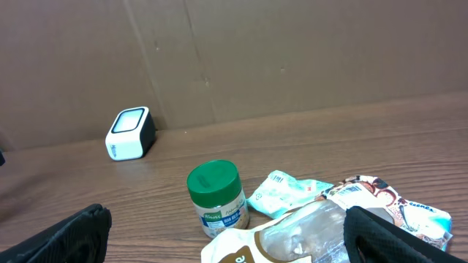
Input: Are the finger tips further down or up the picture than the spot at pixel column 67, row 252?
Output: Up
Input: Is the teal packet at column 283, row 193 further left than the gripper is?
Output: Nope
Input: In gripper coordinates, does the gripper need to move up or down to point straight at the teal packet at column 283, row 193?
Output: Down
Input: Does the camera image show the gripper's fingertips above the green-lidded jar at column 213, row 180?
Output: Nope
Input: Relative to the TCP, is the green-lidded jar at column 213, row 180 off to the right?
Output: Nope
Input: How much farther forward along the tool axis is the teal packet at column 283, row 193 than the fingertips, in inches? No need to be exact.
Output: 8 inches
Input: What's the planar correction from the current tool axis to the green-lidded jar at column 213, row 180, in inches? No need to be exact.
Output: Left by 1 inch, down by 4 inches
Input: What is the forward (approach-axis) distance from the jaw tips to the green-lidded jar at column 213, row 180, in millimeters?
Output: 162 millimeters
